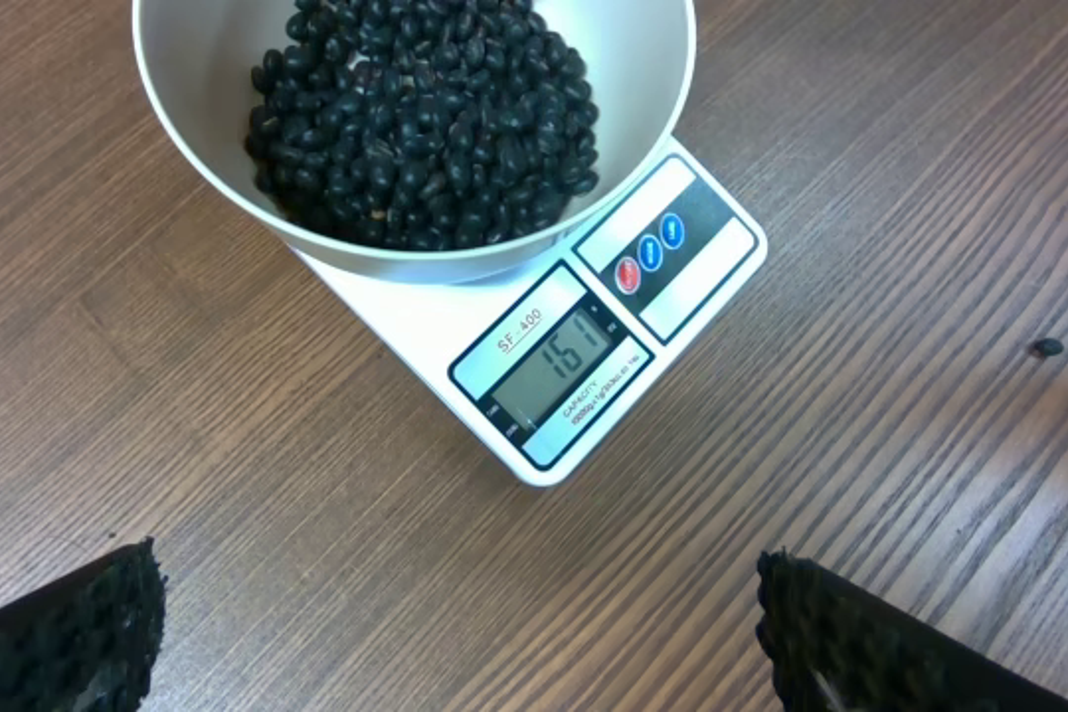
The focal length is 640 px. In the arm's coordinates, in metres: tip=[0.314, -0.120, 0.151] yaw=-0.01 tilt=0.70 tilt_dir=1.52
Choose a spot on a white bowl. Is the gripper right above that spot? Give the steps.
White bowl: pixel (190, 80)
Spot straight below the gripper: (456, 544)
Gap right in the image ~ -0.088 m
Gap up in the image ~ 0.142 m
Image right, in the arm's axes = (cos(yaw), sin(yaw)) = (cos(-0.01), sin(-0.01)) = (1.000, -0.010)
Image up, in the arm's axes = (-sin(yaw), cos(yaw)) = (0.010, 1.000)
Move = gap right * image right + gap up * image up = -0.088 * (1.000, -0.010) + 0.142 * (0.010, 1.000) = (-0.087, 0.143) m
Goal = tip + move = (0.314, -0.120) + (-0.087, 0.143) = (0.227, 0.023) m
Distance to move = sqrt((-0.087)**2 + 0.143**2) = 0.167 m
Lined up (within 0.02 m)? 0.167 >= 0.02, so no
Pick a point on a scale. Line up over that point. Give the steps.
Scale: pixel (709, 267)
Spot straight below the gripper: (456, 544)
Gap right in the image ~ 0.104 m
Gap up in the image ~ 0.114 m
Image right, in the arm's axes = (cos(yaw), sin(yaw)) = (cos(-0.01), sin(-0.01)) = (1.000, -0.010)
Image up, in the arm's axes = (-sin(yaw), cos(yaw)) = (0.010, 1.000)
Move = gap right * image right + gap up * image up = 0.104 * (1.000, -0.010) + 0.114 * (0.010, 1.000) = (0.105, 0.113) m
Goal = tip + move = (0.314, -0.120) + (0.105, 0.113) = (0.419, -0.007) m
Distance to move = sqrt(0.105**2 + 0.113**2) = 0.154 m
Lined up before the move (within 0.02 m)? 0.154 >= 0.02, so no
